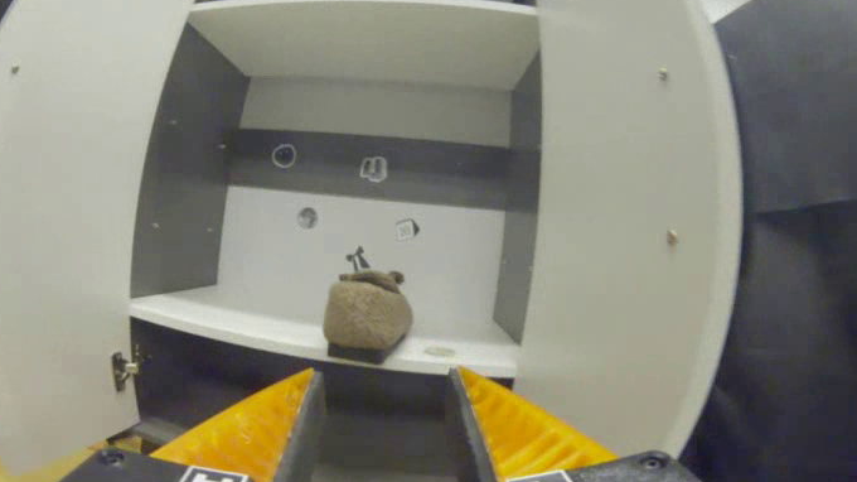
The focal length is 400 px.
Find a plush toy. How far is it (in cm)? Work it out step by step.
Position in the image: (369, 312)
Opposite edges: (325, 311), (412, 319)
Apparent size = sqrt((412 - 325)^2 + (319 - 311)^2) = 87 px
Real size ≈ 8.0 cm
Distance from the camera = focal length * real size / apparent size = 400 * 8.0 / 87 = 36.8 cm
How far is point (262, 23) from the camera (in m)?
0.491
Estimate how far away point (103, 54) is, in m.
0.319
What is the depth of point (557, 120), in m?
0.354
